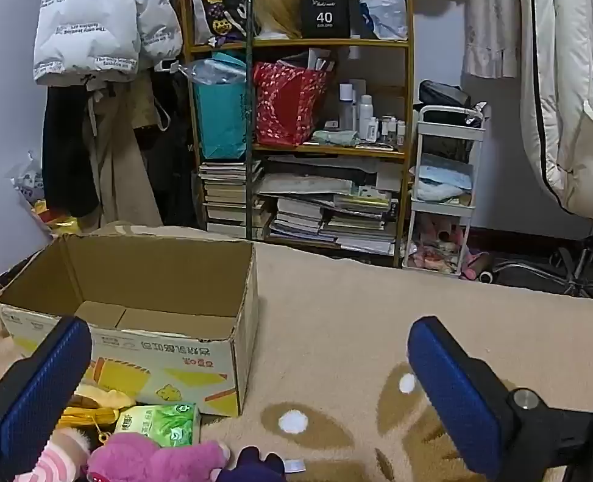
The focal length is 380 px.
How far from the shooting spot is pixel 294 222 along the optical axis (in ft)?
4.090

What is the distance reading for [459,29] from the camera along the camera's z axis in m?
1.048

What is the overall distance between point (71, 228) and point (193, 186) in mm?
463

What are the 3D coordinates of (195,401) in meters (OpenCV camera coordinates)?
(-0.089, 0.150, 0.317)

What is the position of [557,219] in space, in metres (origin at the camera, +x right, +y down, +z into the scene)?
(1.050, -0.059, 1.237)

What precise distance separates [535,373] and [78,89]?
1274mm

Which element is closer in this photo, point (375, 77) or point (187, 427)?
point (187, 427)

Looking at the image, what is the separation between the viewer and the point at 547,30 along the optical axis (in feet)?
1.796

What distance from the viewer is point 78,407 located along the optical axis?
25.8 centimetres

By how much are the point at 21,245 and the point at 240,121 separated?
3.129ft

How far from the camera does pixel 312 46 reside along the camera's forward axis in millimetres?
978

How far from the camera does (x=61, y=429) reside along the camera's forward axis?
250 mm

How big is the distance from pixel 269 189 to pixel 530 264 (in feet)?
3.217

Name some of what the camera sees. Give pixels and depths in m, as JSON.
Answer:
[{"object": "green tissue pack", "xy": [161, 425], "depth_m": 0.285}, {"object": "pink plush", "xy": [155, 471], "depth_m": 0.228}, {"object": "yellow plush", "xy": [97, 401], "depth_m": 0.274}, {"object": "cluttered shelf", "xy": [301, 130], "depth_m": 1.102}, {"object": "pink swirl toy", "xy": [48, 474], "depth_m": 0.199}, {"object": "white cart", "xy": [444, 184], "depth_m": 1.035}]

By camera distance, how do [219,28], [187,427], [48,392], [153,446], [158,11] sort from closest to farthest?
[48,392], [153,446], [187,427], [158,11], [219,28]

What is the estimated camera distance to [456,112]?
91.8 cm

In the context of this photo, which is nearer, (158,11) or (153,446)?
(153,446)

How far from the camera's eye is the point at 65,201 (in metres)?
1.069
